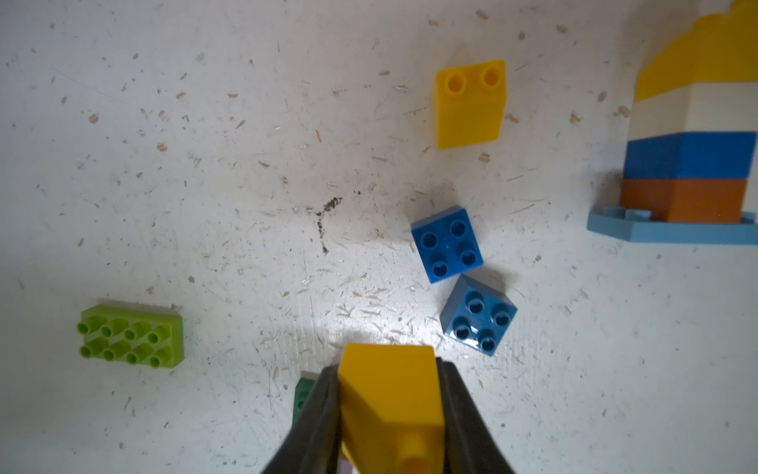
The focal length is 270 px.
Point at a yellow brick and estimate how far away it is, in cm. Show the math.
Position in the image: (469, 94)
Opposite edges: (433, 108), (505, 100)
Size in the image = √((505 − 433)² + (108 − 100)²) = 72 px
Physical size ≈ 3.5 cm
Distance = focal length × physical size ÷ size in the image = 270 × 3.5 ÷ 72 = 13.1 cm
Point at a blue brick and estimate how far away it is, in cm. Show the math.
Position in the image: (443, 232)
Opposite edges: (436, 214), (457, 274)
Size in the image = √((457 − 436)² + (274 − 214)²) = 64 px
Physical size ≈ 3.4 cm
Distance = focal length × physical size ÷ size in the image = 270 × 3.4 ÷ 64 = 14.3 cm
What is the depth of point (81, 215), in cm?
17.5
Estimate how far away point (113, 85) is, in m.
0.16
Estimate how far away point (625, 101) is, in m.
0.15
